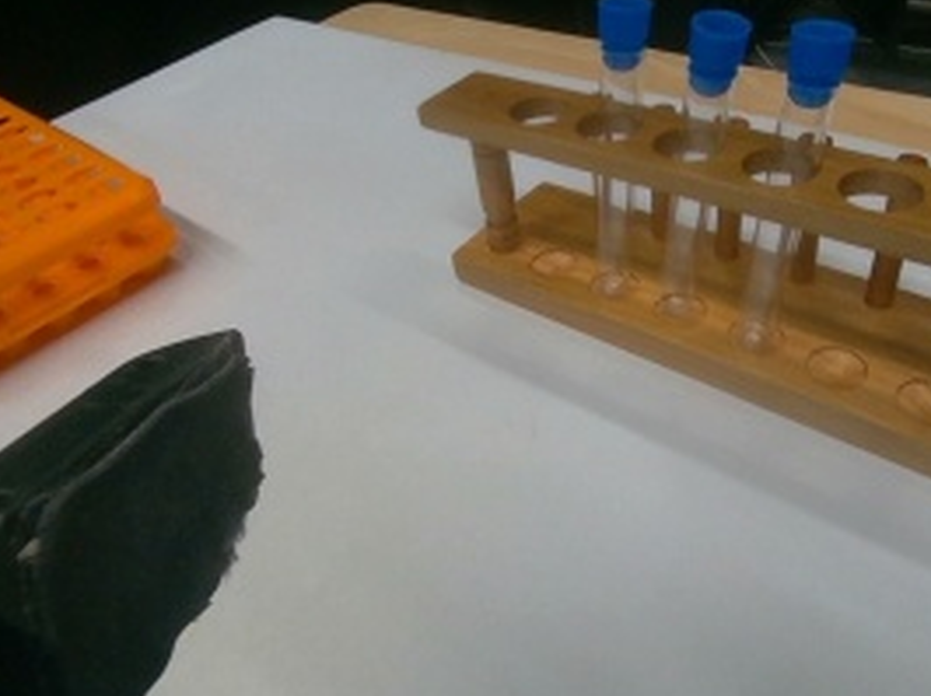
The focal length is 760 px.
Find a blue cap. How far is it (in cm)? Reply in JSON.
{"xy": [719, 29], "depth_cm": 21.4}
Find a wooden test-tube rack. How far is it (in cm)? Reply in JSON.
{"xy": [887, 365], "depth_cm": 25.5}
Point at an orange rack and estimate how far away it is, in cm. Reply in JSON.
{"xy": [19, 229], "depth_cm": 32.8}
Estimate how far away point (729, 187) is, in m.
0.22
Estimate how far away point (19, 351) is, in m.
0.34
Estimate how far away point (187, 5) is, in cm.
119.0
